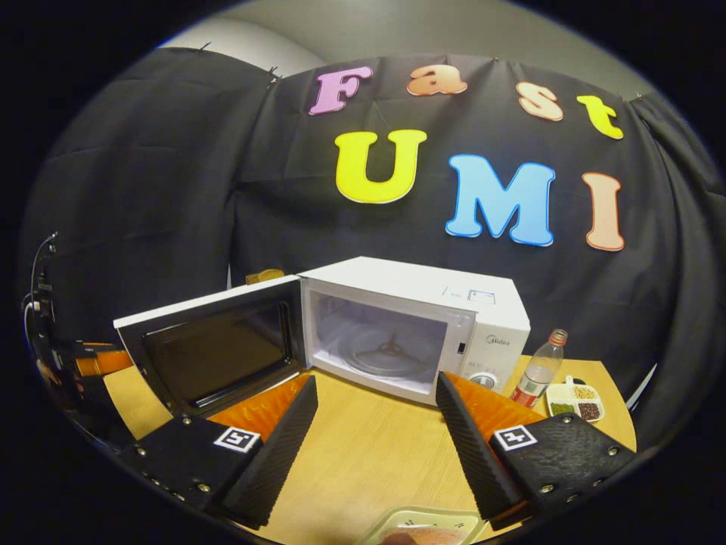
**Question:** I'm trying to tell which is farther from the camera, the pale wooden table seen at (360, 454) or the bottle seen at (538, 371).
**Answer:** the bottle

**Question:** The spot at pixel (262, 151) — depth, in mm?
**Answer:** about 925 millimeters

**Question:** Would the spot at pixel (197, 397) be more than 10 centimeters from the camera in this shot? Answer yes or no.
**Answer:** yes

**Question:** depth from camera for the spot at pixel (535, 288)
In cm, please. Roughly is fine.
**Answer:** about 62 centimeters

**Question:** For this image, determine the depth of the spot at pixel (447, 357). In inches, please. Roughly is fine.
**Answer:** about 13 inches

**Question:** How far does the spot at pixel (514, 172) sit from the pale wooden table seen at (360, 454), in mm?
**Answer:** about 893 millimeters

